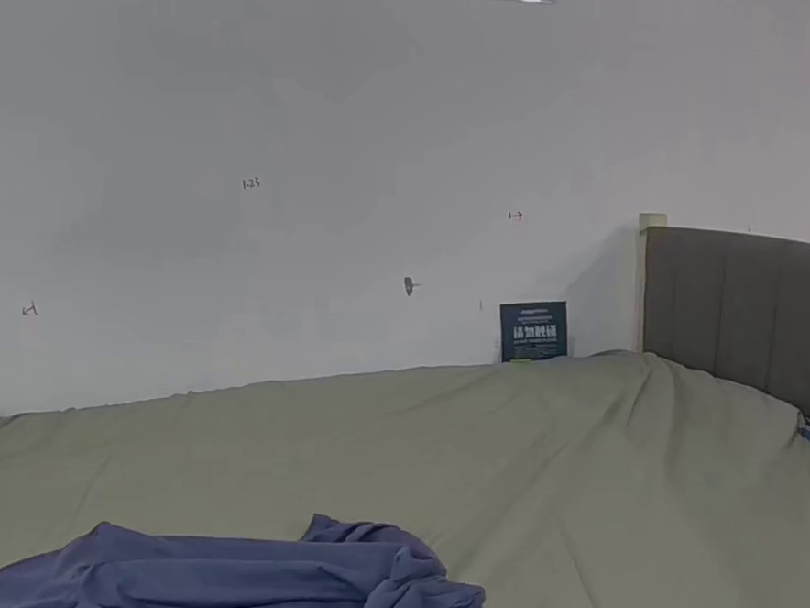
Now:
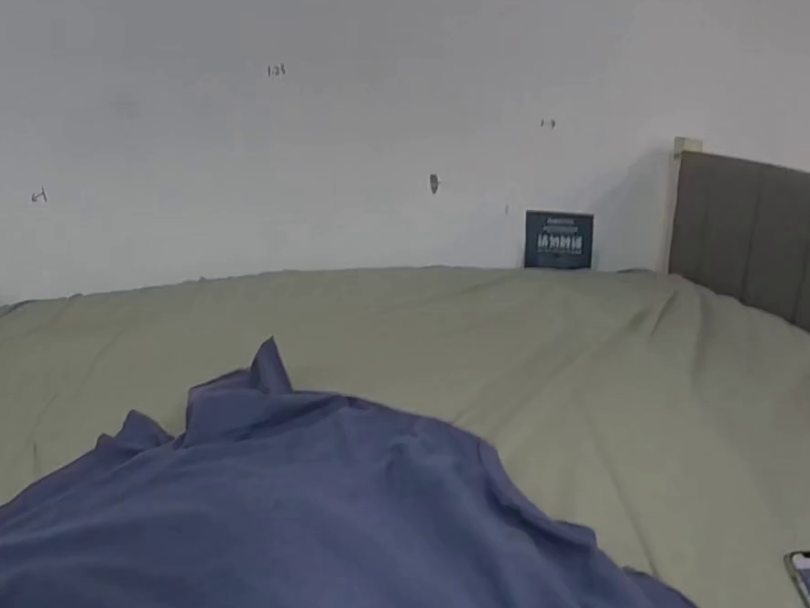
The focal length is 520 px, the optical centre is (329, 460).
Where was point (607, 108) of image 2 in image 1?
[571, 194]
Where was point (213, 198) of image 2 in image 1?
[197, 312]
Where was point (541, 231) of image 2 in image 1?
[516, 323]
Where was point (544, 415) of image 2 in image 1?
[519, 530]
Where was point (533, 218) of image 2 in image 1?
[507, 311]
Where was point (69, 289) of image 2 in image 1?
[61, 401]
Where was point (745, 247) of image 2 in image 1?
[714, 320]
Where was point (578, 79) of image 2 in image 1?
[541, 168]
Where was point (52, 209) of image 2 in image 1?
[42, 323]
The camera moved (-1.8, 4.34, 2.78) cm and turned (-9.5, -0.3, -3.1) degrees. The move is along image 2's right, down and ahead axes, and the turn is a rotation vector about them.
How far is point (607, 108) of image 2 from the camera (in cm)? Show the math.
In image 1: (571, 194)
Lens distortion: too large to triangulate
Depth by eye ≈ 91.8 cm
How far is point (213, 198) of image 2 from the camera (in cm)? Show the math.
In image 1: (197, 312)
Lens distortion: too large to triangulate
Depth by eye ≈ 110.3 cm
